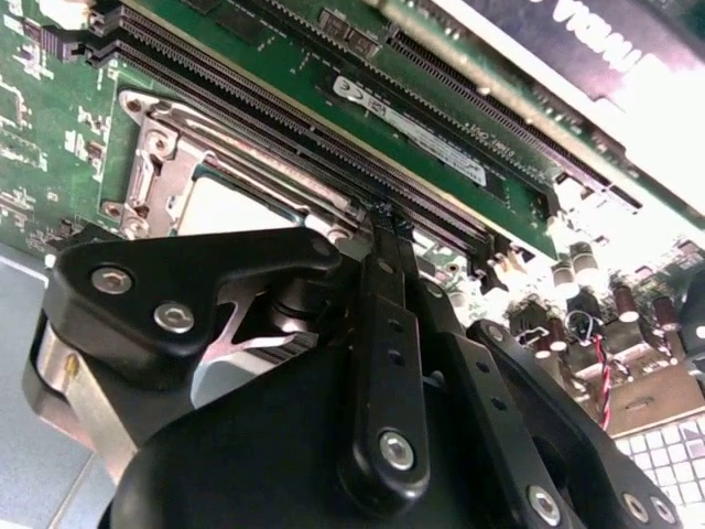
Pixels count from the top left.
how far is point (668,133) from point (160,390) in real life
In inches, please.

3.1 inches

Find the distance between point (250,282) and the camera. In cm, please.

9.5 centimeters

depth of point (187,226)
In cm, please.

16.8 centimeters

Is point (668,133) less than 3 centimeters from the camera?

no

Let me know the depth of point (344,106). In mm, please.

104 millimeters

